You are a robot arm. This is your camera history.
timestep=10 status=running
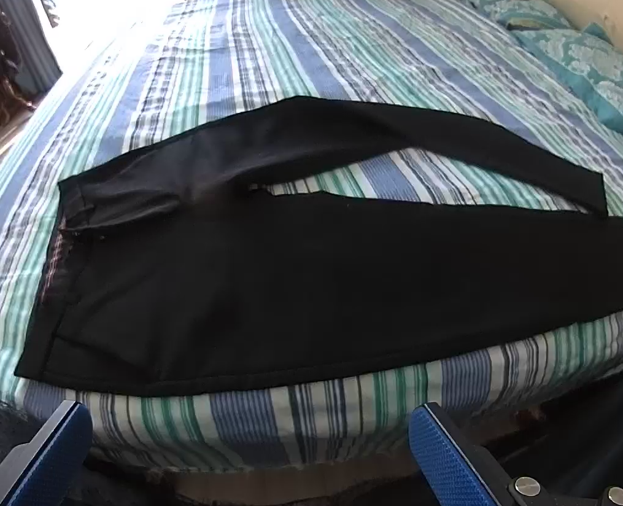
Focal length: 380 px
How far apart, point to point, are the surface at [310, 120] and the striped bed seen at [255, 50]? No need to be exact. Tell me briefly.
Just about 42 centimetres.
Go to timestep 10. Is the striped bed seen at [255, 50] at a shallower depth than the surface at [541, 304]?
Nope.
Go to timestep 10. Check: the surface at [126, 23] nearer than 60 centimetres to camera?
Nope.
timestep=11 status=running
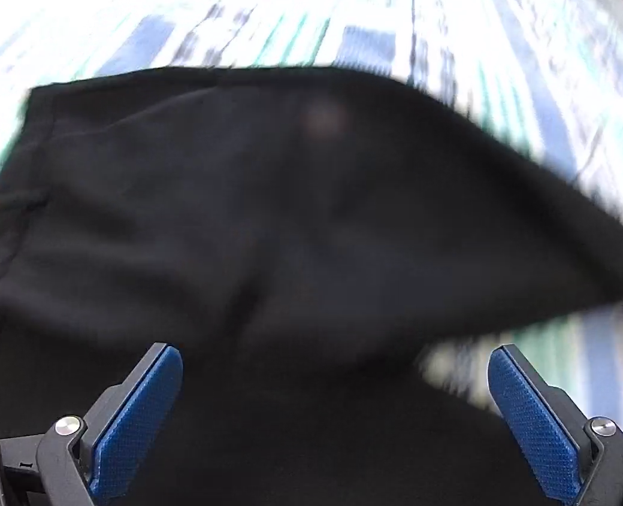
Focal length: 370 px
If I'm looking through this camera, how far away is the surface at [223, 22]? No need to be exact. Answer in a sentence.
The depth is 27 centimetres.
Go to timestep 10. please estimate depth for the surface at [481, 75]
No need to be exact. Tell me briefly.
Approximately 76 centimetres.
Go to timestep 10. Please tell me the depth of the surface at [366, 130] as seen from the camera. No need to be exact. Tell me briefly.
Roughly 55 centimetres.
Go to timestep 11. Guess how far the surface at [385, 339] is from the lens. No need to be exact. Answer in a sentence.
The depth is 16 centimetres.
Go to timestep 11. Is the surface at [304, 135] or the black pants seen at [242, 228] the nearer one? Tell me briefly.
Closer: the black pants seen at [242, 228]
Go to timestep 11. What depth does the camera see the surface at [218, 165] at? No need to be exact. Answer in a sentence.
The surface at [218, 165] sits about 19 centimetres away.
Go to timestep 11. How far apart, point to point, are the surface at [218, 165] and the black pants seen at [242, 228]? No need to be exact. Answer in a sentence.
That's roughly 4 centimetres.
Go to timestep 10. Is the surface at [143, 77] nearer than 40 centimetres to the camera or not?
Nope.
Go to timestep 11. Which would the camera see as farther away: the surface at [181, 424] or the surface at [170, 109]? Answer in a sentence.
The surface at [170, 109] is the more distant one.
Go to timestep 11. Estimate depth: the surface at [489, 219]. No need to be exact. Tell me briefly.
Estimated at 20 centimetres.
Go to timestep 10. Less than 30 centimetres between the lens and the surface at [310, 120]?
Nope.
